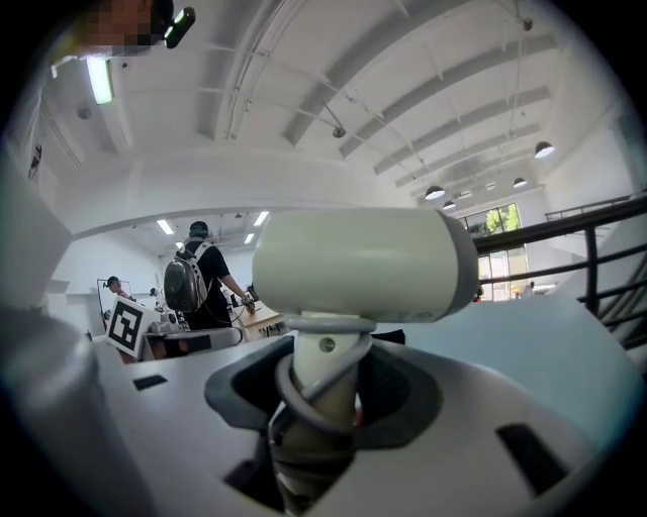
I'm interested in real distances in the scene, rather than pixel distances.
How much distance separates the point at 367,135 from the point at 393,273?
4.069 metres

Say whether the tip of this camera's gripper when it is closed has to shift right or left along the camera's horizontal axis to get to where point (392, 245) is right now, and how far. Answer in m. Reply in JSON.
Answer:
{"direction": "right", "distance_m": 0.039}

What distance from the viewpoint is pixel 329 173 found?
10.406 ft

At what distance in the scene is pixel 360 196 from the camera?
378.8cm

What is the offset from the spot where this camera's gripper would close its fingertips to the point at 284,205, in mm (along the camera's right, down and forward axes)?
(-654, -972, 2276)

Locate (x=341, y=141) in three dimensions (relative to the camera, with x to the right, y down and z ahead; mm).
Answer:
(383, -2831, 3068)

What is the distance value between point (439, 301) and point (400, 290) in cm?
2.4

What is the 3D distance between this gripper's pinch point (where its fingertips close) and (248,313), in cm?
166.1

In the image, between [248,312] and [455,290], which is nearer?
[455,290]

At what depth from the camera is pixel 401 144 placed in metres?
3.271

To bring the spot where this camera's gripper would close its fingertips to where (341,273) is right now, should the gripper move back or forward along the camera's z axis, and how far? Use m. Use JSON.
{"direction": "back", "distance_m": 0.036}

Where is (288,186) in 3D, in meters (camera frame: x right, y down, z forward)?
(-0.635, -1.317, 2.482)

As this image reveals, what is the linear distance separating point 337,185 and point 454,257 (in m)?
3.660

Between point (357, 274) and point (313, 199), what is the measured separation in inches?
117.40

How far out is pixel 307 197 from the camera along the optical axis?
2.710 meters

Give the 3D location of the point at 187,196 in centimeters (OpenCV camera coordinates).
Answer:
(-180.3, -85.6, 151.8)

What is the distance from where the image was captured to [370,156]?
3685mm

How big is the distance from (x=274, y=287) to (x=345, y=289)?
36mm

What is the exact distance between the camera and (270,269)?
0.241 ft

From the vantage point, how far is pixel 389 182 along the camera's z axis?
502.9 centimetres

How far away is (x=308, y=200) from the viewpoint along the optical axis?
2.717 m

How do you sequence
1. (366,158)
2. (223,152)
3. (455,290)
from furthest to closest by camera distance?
(366,158) > (223,152) > (455,290)

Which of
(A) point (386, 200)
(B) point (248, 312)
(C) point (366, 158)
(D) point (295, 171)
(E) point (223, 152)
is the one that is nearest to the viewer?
(B) point (248, 312)

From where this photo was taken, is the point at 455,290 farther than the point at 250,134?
No

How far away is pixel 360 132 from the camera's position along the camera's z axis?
2856mm

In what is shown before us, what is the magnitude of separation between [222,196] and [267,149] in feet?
4.092

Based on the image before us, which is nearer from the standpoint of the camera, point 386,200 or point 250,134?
point 250,134
